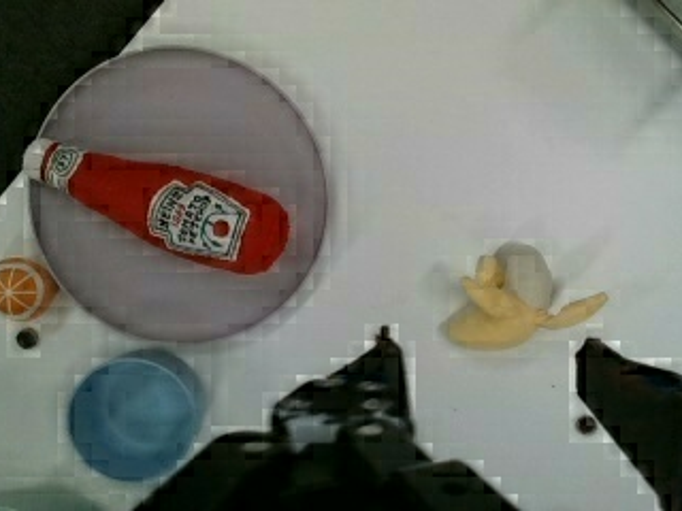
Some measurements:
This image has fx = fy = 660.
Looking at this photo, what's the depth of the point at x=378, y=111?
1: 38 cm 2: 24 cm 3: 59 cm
3
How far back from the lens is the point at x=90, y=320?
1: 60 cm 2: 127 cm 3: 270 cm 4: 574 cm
1
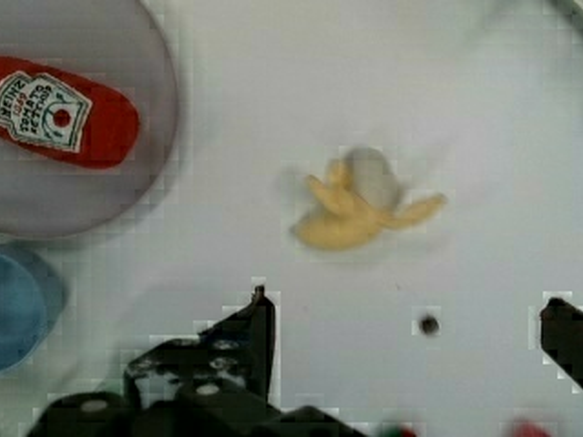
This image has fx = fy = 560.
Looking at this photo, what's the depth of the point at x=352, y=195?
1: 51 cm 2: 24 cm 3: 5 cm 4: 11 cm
1
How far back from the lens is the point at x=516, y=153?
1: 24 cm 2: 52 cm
2
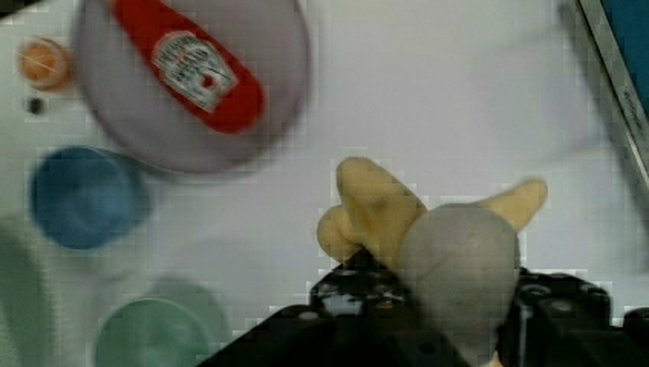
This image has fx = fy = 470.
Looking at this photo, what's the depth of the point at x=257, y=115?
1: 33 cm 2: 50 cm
2
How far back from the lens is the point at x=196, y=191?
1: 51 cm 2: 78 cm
1
